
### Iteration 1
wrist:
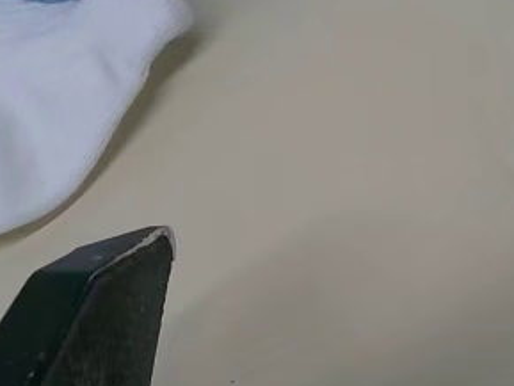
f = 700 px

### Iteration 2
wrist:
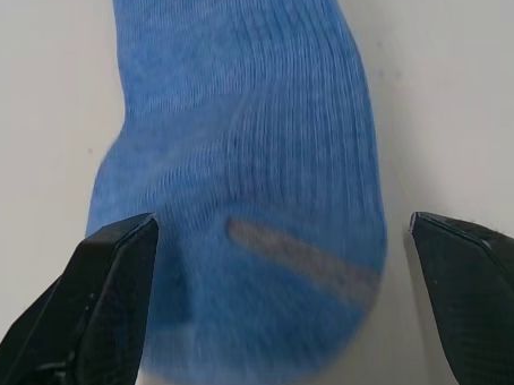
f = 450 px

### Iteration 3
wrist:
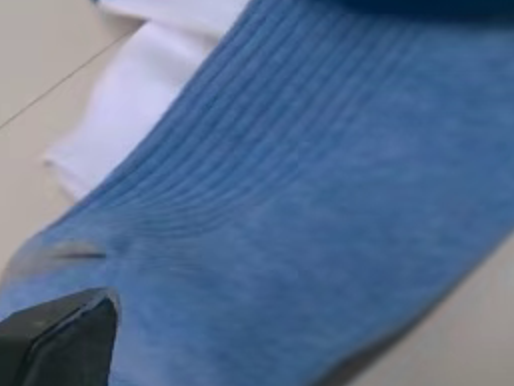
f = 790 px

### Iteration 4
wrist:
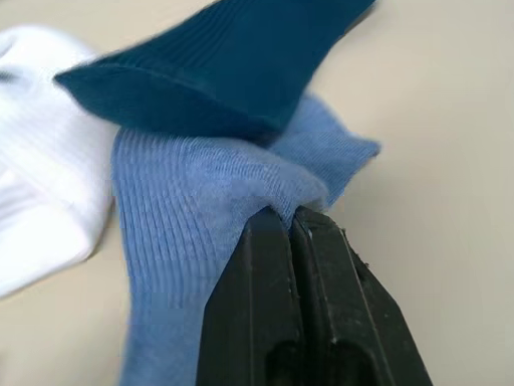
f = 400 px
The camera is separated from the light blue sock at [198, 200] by 112 mm.
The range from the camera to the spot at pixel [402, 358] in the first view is 115 mm.
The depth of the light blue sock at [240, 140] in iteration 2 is 105 mm.
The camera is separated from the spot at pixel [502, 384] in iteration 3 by 146 mm.
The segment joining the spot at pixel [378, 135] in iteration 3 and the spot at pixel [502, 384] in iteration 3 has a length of 60 mm.
